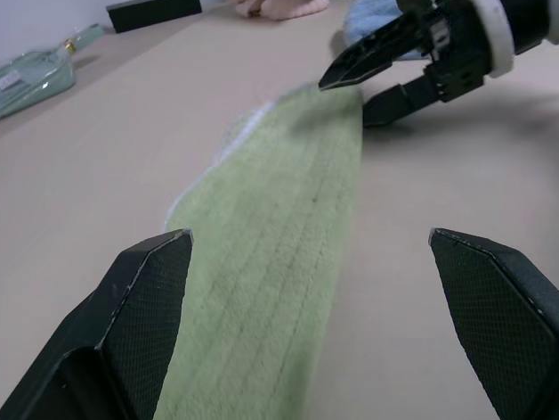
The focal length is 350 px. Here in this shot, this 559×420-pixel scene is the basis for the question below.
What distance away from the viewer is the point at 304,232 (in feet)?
0.64

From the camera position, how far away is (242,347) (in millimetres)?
148

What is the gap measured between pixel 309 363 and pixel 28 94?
1.572ft

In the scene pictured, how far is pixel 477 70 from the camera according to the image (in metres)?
0.22

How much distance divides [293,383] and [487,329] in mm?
83

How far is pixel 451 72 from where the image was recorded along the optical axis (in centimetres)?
22.1

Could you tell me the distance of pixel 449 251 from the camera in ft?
0.30

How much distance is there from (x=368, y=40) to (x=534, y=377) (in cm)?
22.6

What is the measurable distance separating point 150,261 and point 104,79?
1.560 feet

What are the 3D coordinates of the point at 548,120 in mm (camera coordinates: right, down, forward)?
(190, -63, 245)

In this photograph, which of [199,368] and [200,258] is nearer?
[199,368]

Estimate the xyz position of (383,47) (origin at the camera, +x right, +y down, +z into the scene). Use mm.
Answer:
(67, -104, 225)

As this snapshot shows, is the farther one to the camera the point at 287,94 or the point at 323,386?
the point at 287,94

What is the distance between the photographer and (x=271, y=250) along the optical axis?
0.619ft

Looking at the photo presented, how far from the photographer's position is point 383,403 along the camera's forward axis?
127mm

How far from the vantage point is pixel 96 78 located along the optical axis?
0.47 m

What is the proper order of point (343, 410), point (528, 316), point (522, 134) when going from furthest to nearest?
point (522, 134), point (343, 410), point (528, 316)

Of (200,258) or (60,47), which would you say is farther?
(60,47)

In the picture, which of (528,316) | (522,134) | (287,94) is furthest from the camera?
(287,94)

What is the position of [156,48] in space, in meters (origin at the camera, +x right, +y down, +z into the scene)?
(-0.189, -0.247, 0.535)

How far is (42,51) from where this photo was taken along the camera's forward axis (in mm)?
490

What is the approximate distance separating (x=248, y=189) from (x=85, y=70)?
42.7cm

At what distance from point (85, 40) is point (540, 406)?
0.62 m
